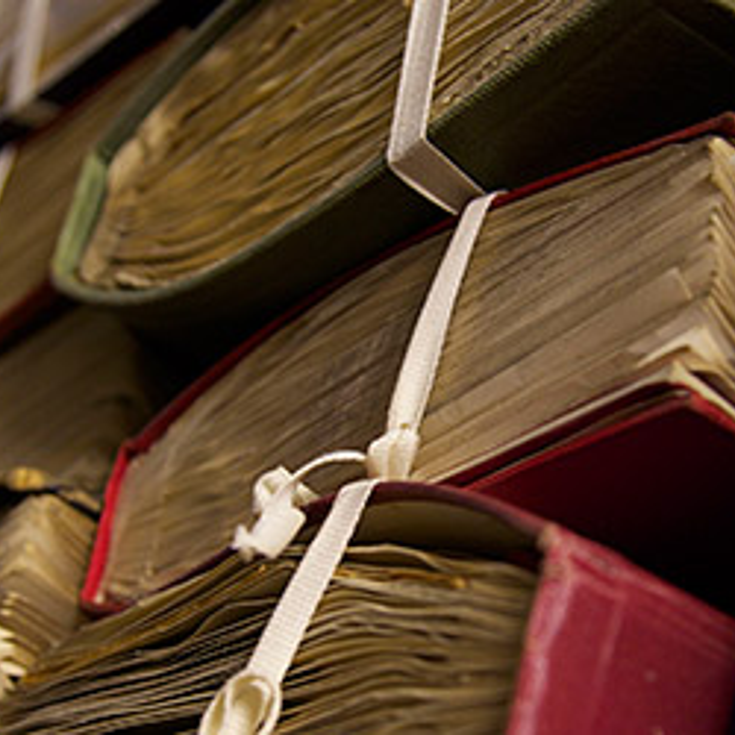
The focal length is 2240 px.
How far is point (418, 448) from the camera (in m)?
0.716
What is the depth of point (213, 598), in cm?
71.2
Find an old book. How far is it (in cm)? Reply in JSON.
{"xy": [524, 336], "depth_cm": 70.1}
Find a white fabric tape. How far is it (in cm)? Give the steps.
Pixel: (427, 351)
Edge pixels: (383, 477), (483, 195)
Size in the image = sqrt((483 - 383)^2 + (477 - 195)^2) = 299 px
True size ≈ 9.7 cm
Distance = focal length * true size / size in the image = 2240 * 9.7 / 299 = 72.7 cm
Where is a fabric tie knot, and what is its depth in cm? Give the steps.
Pixel: (283, 507)
Edge pixels: (239, 554), (342, 451)
Size in the image = sqrt((342 - 239)^2 + (554 - 451)^2) = 146 px
True size ≈ 4.5 cm
Distance = focal length * true size / size in the image = 2240 * 4.5 / 146 = 69.0 cm
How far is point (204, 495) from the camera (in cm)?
84.6
